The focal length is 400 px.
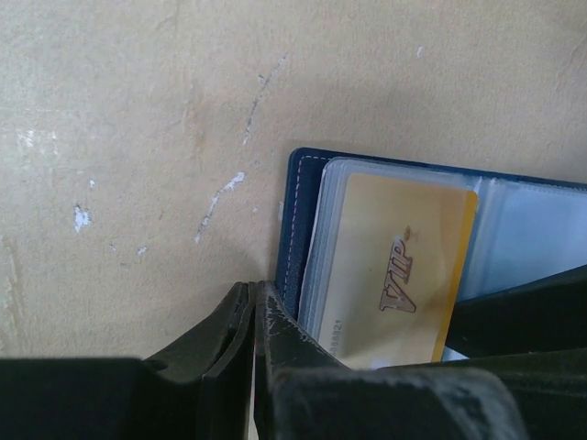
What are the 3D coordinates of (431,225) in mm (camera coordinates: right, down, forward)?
(52, 2, 151)

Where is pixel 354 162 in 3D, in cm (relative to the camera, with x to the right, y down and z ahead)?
(2.1, -2.0, 14.2)

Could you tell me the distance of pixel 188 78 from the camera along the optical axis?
0.132m

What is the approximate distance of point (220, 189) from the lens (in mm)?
142

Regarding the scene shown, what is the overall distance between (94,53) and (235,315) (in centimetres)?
9.4

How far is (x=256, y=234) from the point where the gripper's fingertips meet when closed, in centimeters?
2.1

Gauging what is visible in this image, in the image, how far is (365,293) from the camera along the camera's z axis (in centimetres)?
15.0

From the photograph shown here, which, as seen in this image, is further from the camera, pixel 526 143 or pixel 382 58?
pixel 526 143

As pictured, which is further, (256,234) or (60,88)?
(256,234)

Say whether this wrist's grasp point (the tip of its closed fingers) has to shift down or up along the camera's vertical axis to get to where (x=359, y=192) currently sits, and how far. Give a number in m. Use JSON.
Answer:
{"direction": "up", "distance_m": 0.036}

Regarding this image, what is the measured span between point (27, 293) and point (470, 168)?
177 millimetres

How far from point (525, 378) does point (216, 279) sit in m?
0.101

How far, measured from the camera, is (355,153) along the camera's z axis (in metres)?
0.155

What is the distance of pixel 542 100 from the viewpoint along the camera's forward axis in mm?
176

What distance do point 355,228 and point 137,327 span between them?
88 millimetres

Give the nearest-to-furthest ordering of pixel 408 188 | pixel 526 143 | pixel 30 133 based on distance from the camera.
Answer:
pixel 30 133, pixel 408 188, pixel 526 143

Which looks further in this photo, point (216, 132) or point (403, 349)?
point (403, 349)

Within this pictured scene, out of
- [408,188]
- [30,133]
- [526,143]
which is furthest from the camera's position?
[526,143]

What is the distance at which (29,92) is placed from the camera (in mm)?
119

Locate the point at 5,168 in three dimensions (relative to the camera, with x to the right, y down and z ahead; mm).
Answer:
(-92, -17, 121)

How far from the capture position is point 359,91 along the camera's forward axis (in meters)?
0.150

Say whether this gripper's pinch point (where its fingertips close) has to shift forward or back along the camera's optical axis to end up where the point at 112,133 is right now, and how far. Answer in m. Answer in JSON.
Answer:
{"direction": "back", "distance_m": 0.019}

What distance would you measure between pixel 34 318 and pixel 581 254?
8.67 inches

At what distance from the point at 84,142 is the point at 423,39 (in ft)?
0.425

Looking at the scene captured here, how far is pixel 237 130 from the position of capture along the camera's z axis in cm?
14.0

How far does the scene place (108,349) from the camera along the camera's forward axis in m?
0.141

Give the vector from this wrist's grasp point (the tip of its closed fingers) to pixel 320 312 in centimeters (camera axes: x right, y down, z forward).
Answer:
(2.4, 0.8, 0.0)
